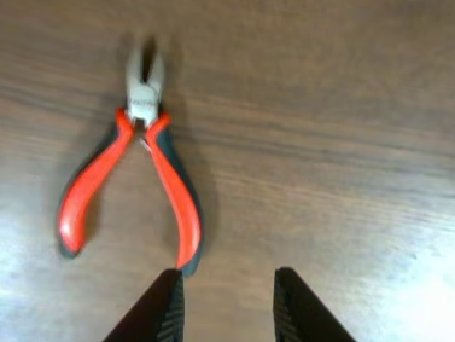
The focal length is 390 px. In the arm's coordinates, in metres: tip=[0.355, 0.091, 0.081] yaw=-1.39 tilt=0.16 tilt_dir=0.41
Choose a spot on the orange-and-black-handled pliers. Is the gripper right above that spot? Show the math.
Orange-and-black-handled pliers: pixel (143, 77)
Where the gripper would land: (237, 160)
Offset right in the image ≈ -0.043 m
Offset up in the image ≈ 0.038 m
Image right, in the arm's axes = (cos(yaw), sin(yaw)) = (cos(-1.39), sin(-1.39)) = (0.180, -0.984)
Image up, in the arm's axes = (-sin(yaw), cos(yaw)) = (0.984, 0.180)
Move = offset right · image right + offset up · image up = -0.043 · (0.180, -0.984) + 0.038 · (0.984, 0.180) = (0.030, 0.049) m
Target = tip + move = (0.355, 0.091) + (0.030, 0.049) = (0.385, 0.140) m
Length of the move = √(0.030² + 0.049²) = 0.057 m
Lined up (within 0.02 m)? 0.057 ≥ 0.02, so no
